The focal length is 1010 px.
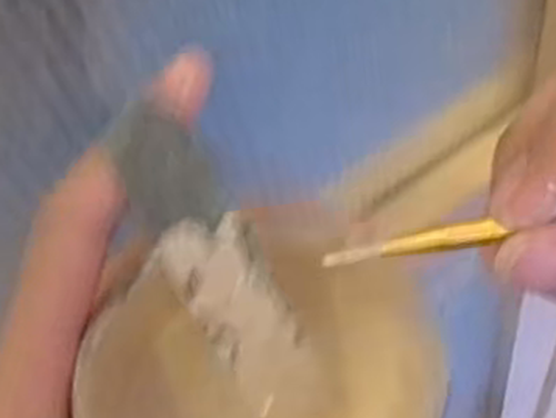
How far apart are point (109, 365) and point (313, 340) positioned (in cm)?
5.8

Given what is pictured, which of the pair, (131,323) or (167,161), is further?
(131,323)

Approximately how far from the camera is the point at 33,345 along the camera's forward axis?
0.235 metres

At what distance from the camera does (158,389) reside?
0.274 metres

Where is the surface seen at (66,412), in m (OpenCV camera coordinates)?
(-0.048, 0.046, 0.236)

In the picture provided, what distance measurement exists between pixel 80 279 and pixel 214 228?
0.106 ft

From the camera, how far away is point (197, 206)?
0.237m

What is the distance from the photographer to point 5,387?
23.7 centimetres

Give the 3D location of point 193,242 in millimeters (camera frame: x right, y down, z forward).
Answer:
(-19, 8, 238)

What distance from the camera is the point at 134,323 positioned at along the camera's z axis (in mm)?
275

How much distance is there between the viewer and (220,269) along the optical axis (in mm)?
241

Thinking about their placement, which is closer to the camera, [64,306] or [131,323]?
[64,306]

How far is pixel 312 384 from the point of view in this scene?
0.824ft

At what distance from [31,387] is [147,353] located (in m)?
0.045

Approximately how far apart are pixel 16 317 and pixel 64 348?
13 mm

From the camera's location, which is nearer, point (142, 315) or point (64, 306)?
point (64, 306)

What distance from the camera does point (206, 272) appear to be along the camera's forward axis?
0.789 ft

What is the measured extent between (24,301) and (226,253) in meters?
0.046

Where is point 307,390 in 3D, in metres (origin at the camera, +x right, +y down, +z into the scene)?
(0.007, 0.045, 0.251)

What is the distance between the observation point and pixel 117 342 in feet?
0.896
